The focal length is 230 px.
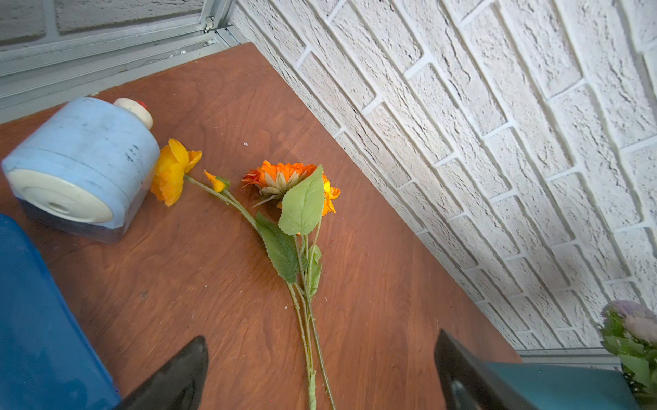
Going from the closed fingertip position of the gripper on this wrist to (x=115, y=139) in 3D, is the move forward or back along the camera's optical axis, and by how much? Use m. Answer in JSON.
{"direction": "forward", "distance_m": 0.051}

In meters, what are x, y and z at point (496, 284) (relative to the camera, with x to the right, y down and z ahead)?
(0.476, 0.181, 0.629)

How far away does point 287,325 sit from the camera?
0.266 metres

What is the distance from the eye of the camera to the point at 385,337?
14.33 inches

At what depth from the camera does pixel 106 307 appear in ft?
0.581

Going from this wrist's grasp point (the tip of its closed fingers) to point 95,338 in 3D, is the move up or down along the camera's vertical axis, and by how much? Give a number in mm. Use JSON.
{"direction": "down", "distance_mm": 34}

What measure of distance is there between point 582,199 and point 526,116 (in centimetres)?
20.2

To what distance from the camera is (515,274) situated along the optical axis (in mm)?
588

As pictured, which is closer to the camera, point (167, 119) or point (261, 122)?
point (167, 119)

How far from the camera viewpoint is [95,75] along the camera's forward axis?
0.869ft

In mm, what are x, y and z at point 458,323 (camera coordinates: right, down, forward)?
(319, 241, 541)

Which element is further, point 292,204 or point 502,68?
point 502,68

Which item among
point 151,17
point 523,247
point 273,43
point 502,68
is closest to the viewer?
point 151,17

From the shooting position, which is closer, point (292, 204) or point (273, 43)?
point (292, 204)

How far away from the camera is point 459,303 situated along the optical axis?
58.5cm

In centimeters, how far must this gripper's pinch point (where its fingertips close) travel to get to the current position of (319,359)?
21.2

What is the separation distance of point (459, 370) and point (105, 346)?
0.754ft

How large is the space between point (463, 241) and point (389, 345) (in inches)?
13.80

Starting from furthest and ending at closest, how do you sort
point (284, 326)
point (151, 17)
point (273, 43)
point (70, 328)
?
point (273, 43)
point (151, 17)
point (284, 326)
point (70, 328)

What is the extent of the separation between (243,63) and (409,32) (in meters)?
0.273

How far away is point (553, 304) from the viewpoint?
0.610 metres

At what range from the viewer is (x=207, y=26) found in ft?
1.333

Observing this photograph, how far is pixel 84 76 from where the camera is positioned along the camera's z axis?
10.15 inches

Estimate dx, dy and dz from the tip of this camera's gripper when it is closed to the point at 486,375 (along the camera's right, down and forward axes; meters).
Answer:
(0.050, -0.006, -0.025)

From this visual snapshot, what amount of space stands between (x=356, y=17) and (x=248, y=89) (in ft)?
0.674

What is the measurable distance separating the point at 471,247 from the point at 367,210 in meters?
0.316

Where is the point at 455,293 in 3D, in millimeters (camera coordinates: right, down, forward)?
(343, 192, 593)
